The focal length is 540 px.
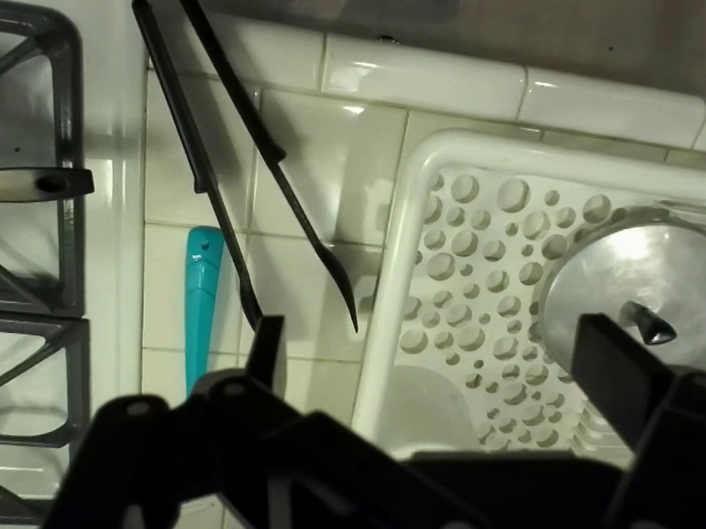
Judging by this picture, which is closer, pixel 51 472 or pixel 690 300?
pixel 690 300

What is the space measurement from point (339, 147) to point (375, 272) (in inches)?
4.33

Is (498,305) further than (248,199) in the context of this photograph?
Yes

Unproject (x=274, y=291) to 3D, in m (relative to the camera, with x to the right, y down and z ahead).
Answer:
(-0.066, 0.023, 0.452)

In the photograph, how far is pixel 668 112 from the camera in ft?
1.464

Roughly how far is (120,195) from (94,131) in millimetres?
50

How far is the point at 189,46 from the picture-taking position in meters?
0.378

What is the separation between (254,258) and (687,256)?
1.114 ft

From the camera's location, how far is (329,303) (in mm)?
463

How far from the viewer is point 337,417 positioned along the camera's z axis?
0.507 metres

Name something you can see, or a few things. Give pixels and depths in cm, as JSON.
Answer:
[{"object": "turquoise utensil", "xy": [202, 286], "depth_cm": 41.7}, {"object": "dishrack", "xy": [594, 165], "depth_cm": 34.1}, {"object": "tiled countertop", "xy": [337, 162], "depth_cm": 42.2}, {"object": "metal lid", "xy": [644, 272], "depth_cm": 43.6}]

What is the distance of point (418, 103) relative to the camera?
41.6 cm

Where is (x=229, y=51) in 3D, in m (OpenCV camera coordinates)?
(-0.088, -0.152, 0.383)

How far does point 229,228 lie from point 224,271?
46mm

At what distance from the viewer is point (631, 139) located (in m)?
0.450

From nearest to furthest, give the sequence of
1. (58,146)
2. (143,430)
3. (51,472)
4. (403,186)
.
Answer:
(143,430) < (403,186) < (58,146) < (51,472)

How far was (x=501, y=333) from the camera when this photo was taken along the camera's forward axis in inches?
19.22

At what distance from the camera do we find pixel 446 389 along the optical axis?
497mm
